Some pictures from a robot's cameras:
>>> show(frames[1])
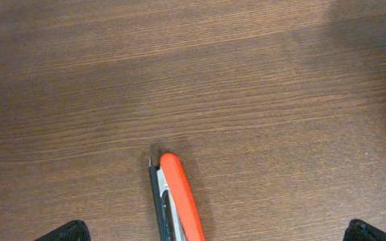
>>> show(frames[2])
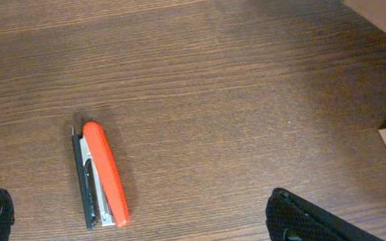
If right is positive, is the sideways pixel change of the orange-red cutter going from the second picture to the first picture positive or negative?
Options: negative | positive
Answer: positive
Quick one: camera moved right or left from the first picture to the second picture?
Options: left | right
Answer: right
